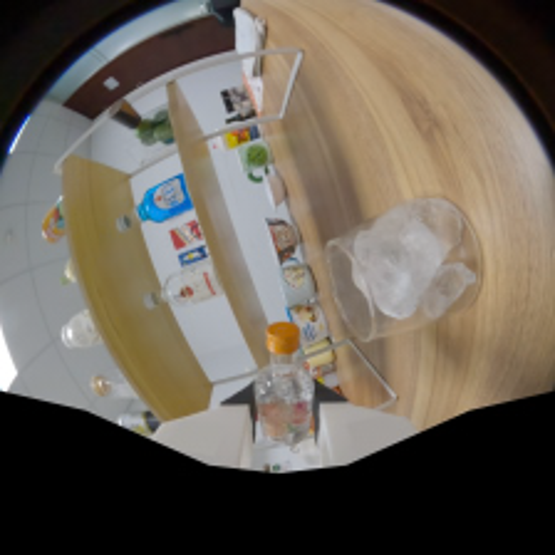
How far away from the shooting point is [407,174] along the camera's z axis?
0.122 meters

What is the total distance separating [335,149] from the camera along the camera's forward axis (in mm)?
210

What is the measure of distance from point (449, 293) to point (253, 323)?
6.89 inches

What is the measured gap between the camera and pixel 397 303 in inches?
3.58

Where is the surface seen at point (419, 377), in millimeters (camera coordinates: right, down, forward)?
(154, 107, 178)

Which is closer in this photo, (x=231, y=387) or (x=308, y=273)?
(x=308, y=273)

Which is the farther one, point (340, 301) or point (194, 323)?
point (194, 323)

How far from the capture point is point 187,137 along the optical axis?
0.165 metres

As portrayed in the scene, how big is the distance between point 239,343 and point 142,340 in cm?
205.5

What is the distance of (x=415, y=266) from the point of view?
0.289ft

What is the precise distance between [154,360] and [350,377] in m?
0.485

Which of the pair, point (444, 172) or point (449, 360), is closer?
point (444, 172)

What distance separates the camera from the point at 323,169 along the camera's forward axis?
269mm

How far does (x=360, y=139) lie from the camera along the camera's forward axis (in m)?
0.156

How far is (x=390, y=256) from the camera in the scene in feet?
0.300

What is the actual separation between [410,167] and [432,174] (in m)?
0.022

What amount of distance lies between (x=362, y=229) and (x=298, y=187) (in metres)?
0.361

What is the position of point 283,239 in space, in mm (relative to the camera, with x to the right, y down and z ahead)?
(16, -105, 564)

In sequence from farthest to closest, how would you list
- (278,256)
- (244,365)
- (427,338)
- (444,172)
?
(244,365), (278,256), (427,338), (444,172)

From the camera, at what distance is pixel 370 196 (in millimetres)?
187

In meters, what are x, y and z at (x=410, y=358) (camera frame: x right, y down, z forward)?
(0.147, 0.088, 0.196)

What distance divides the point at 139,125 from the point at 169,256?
2032 mm

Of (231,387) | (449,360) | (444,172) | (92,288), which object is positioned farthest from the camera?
(231,387)
